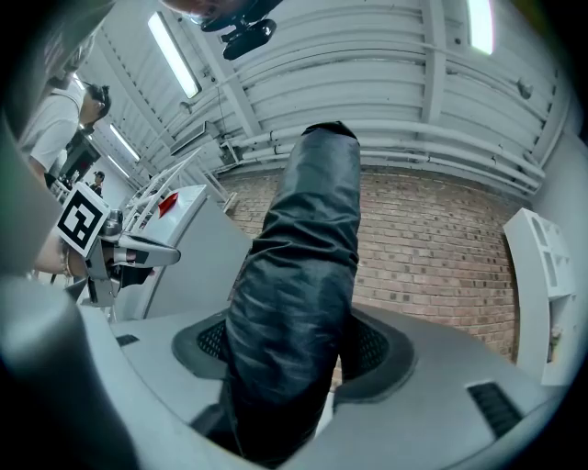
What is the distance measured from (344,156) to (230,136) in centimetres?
238.2

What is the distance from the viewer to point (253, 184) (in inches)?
63.55

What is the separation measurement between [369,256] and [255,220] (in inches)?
38.61

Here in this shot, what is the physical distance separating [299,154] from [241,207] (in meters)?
1.468

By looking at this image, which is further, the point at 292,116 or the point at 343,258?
the point at 292,116

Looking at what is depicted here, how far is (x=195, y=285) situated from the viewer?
0.618 m

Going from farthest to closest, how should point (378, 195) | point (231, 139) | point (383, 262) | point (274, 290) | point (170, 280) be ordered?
point (231, 139)
point (378, 195)
point (383, 262)
point (170, 280)
point (274, 290)

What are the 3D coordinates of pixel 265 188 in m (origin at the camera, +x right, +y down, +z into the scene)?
(-0.312, -0.499, 1.497)

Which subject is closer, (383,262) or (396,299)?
(396,299)

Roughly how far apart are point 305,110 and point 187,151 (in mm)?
2053

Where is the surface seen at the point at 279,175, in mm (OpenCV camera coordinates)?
(-155, -674, 1557)

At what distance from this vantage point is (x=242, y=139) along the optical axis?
1459 mm

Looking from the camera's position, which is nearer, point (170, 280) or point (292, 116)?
point (170, 280)

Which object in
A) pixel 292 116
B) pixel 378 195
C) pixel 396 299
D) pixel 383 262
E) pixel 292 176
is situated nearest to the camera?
pixel 292 176

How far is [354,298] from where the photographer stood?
2.326 feet

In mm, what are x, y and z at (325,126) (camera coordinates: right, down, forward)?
(31, -102, 111)

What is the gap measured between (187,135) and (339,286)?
273.5 centimetres

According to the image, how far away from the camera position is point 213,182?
1.249 meters

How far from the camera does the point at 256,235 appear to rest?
115.9 centimetres

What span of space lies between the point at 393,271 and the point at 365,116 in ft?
5.037

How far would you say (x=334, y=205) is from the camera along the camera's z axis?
9.6 centimetres

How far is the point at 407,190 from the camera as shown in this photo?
96.8 cm

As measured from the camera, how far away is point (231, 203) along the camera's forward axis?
5.050ft
